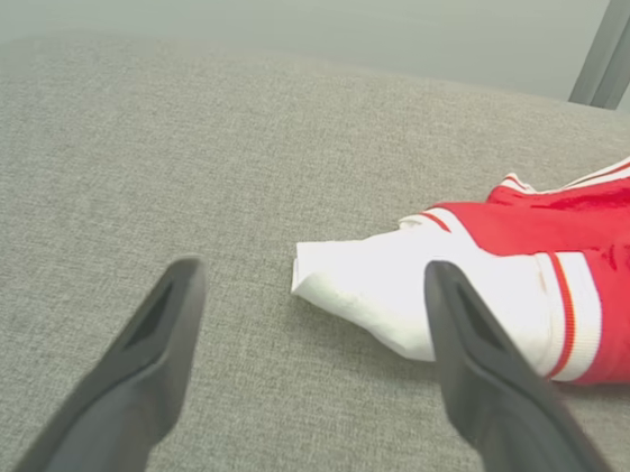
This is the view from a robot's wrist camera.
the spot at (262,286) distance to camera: 22.6 centimetres
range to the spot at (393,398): 19.4 centimetres
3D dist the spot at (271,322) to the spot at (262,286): 1.9 centimetres
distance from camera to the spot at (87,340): 19.8 centimetres
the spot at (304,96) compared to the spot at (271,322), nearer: the spot at (271,322)
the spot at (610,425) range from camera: 19.5 centimetres
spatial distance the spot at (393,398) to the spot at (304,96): 23.4 centimetres
